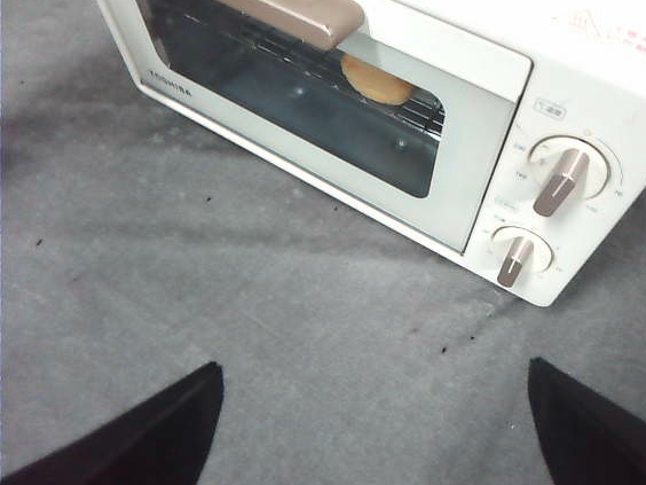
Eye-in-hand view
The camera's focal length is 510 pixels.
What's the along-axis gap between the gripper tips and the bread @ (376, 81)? Approximately 21.6 cm
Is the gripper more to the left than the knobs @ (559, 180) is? Yes
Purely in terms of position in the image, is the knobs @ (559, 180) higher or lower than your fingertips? Higher
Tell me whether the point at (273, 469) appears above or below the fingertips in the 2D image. Below
